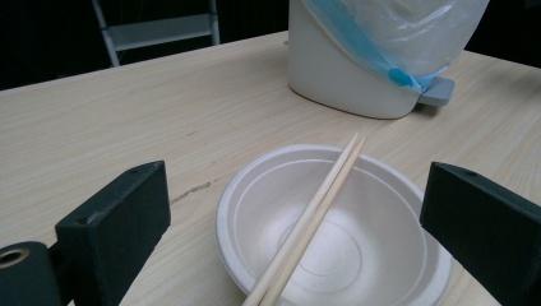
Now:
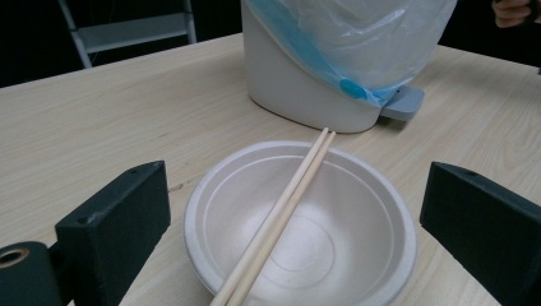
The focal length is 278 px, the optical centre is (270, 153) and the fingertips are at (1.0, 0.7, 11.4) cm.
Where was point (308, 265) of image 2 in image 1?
[334, 271]
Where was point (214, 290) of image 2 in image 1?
[246, 288]
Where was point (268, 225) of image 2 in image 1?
[300, 228]
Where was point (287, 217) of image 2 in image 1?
[319, 222]
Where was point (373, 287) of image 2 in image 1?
[405, 298]
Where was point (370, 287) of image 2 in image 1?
[403, 298]
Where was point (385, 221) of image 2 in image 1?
[417, 230]
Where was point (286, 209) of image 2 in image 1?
[317, 213]
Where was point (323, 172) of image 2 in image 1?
[352, 178]
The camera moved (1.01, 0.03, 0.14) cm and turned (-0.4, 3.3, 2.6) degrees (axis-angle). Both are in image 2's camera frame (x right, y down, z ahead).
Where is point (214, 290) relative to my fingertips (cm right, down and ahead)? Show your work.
Same point in image 1: (246, 288)
Lens distortion: small
Without the rotation = (246, 288) rotated by (0.4, -3.3, -2.6) degrees = (236, 288)
Parallax in x = 236 - 214 = 22 px
Pixels from centre = 236 - 270 = -34 px
Depth = (focal length * move right - pixels from centre * move ahead) / parallax = (278 * 1.01 - (-34) * 0.14) / 22 = (280.78 - (-4.76)) / 22 = 285.54 / 22 = 13.0 cm
Right of the camera = (x - centre x) * depth / focal length = (214 - 270) * 13.0 / 278 = -2.6 cm
Down from the camera = (y - centre y) * depth / focal length = (290 - 153) * 13.0 / 278 = 6.4 cm
From the fingertips = (right, down, depth) - fingertips = (-2.6, 6.4, 13.0) - (1.0, 0.7, 11.4) = (-3.6, 5.7, 1.6) cm
Would closing now pinch that exact spot? no
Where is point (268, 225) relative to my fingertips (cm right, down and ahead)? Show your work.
Same point in image 1: (300, 228)
Lens distortion: small
Without the rotation = (300, 228) rotated by (0.4, -3.3, -2.6) degrees = (287, 224)
Parallax in x = 287 - 268 = 19 px
Pixels from centre = 287 - 270 = 17 px
Depth = (focal length * move right - pixels from centre * move ahead) / parallax = (278 * 1.01 - 17 * 0.14) / 19 = (280.78 - 2.38) / 19 = 278.4 / 19 = 14.7 cm
Right of the camera = (x - centre x) * depth / focal length = (268 - 270) * 14.7 / 278 = -0.1 cm
Down from the camera = (y - centre y) * depth / focal length = (225 - 153) * 14.7 / 278 = 3.8 cm
From the fingertips = (right, down, depth) - fingertips = (-0.1, 3.8, 14.7) - (1.0, 0.7, 11.4) = (-1.1, 3.1, 3.3) cm
Would closing now pinch that exact spot? no
